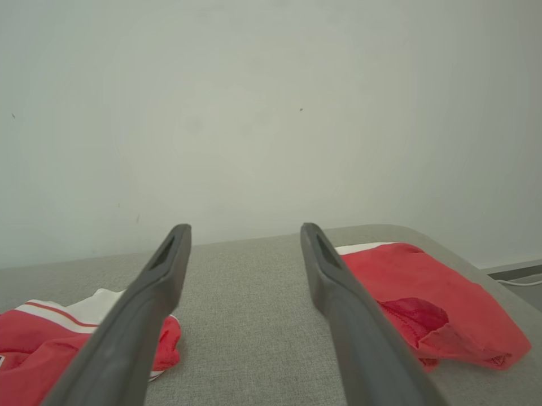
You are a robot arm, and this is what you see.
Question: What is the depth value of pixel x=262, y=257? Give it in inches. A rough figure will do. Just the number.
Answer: 16

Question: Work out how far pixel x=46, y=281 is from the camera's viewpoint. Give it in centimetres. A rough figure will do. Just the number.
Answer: 36

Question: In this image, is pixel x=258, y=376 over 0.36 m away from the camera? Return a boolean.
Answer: False

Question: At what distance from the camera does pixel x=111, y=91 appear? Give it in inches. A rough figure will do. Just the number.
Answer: 19

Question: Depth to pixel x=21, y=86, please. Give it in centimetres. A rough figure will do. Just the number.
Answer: 46

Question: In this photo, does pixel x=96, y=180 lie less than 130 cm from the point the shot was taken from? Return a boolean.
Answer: True

